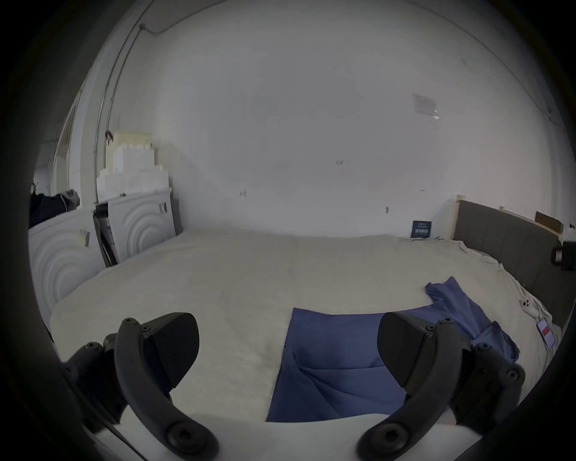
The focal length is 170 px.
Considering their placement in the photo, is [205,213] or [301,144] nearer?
[301,144]

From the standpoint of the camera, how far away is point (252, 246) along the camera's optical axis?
880 mm

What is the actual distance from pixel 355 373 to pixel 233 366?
0.243 meters

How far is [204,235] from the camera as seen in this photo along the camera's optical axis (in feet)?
3.347

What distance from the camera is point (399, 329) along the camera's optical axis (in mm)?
63

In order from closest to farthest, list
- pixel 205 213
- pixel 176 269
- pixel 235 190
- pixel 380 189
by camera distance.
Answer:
pixel 176 269 < pixel 380 189 < pixel 235 190 < pixel 205 213

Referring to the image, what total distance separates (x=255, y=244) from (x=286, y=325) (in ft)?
1.909

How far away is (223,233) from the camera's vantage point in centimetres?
108.1

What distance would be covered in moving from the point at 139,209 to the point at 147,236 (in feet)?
0.609

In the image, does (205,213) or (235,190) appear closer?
(235,190)

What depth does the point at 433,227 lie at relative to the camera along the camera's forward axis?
3.143 ft

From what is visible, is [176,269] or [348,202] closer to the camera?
[176,269]

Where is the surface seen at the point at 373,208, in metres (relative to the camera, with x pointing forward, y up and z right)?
(1.015, 0.145, 0.551)

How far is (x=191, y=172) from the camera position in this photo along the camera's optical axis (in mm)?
1146

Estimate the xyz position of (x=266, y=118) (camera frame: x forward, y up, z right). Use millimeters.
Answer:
(949, 735, -146)

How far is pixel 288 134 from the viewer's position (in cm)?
96.5

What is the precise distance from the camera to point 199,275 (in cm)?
58.3

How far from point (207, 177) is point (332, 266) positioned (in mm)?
1063

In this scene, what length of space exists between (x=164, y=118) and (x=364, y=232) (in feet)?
6.272

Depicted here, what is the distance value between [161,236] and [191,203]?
0.361 meters

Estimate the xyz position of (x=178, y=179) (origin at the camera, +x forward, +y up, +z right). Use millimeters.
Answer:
(1183, 427, -914)

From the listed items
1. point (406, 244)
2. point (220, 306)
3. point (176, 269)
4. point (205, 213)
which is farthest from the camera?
point (205, 213)

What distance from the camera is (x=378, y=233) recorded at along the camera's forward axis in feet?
3.448
